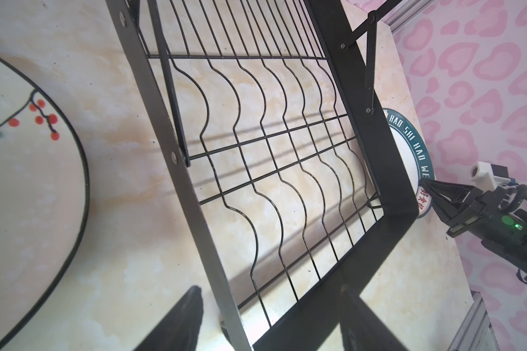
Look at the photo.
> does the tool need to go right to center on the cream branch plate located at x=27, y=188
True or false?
False
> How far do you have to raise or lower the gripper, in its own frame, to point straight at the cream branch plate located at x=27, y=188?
Up: 2.5cm
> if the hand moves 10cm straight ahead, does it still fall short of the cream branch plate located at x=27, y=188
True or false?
False
